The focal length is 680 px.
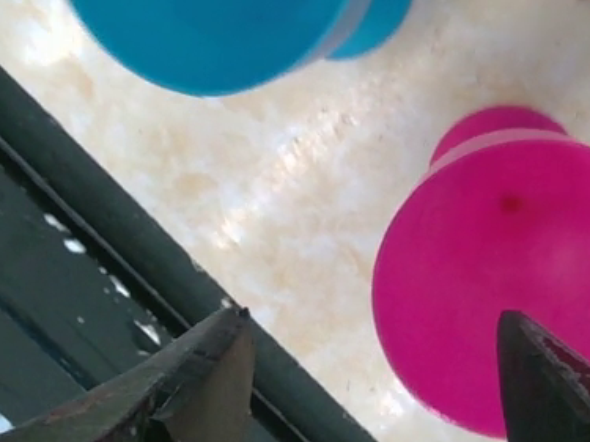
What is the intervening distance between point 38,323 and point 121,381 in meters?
0.323

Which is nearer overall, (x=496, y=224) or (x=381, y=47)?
(x=496, y=224)

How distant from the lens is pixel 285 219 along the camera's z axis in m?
0.357

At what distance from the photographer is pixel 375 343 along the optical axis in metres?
0.361

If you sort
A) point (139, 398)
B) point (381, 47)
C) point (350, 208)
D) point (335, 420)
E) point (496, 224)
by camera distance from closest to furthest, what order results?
point (139, 398) < point (496, 224) < point (381, 47) < point (350, 208) < point (335, 420)

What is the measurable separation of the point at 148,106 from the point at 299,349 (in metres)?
0.150

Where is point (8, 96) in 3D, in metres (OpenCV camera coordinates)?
(-0.151, -0.066, 0.386)

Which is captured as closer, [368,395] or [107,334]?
[368,395]

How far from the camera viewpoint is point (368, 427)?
37.3 cm

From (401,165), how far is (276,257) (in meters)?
0.083

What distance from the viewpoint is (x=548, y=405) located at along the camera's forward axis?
0.097 meters

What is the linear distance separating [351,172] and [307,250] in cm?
4.8

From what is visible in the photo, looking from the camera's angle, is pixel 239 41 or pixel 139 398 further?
pixel 239 41

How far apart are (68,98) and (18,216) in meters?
0.073

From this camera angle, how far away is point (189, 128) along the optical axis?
358 millimetres

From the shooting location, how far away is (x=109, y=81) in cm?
36.3

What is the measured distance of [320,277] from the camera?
360mm

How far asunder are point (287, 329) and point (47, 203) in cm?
14.8

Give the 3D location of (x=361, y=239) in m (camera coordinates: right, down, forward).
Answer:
(0.035, 0.010, 0.350)

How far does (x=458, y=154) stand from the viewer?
16.8 centimetres

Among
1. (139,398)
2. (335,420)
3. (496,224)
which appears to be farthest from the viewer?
(335,420)

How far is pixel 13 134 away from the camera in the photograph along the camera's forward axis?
0.393 metres

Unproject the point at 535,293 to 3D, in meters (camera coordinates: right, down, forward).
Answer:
(0.067, 0.020, 0.183)
